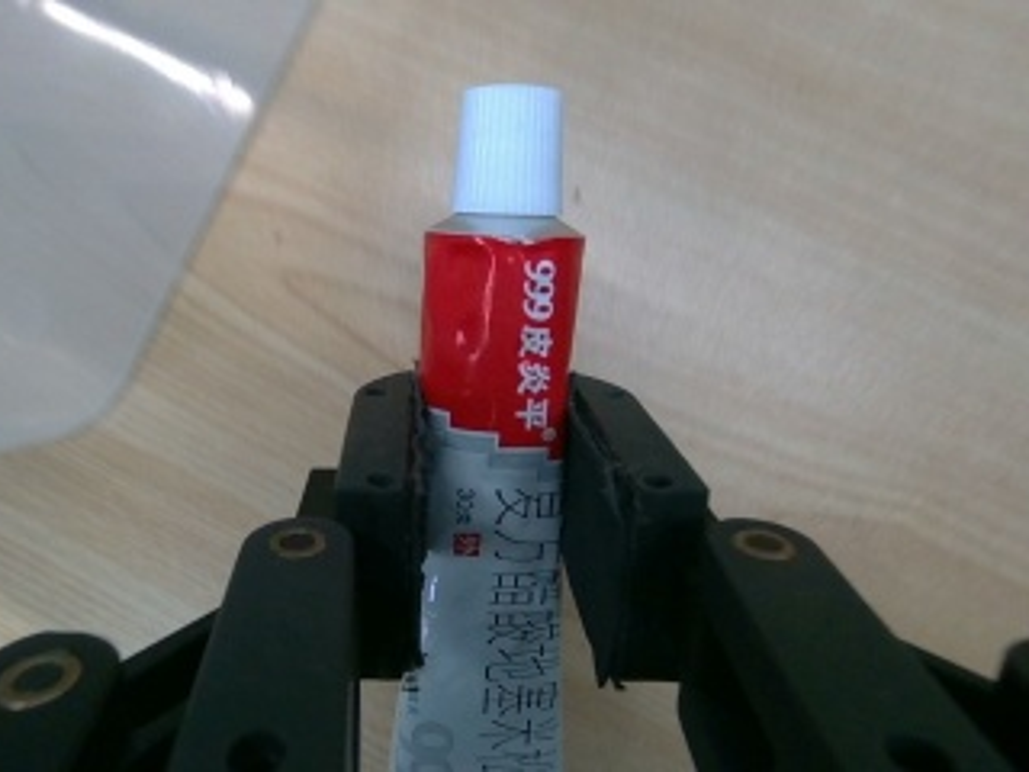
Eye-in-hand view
At what distance from the camera does the white cap appear?
[a] 6cm
[b] 9cm
-> b
Could a parallel gripper set to 3cm close around the white cap?
[a] No
[b] Yes
-> b
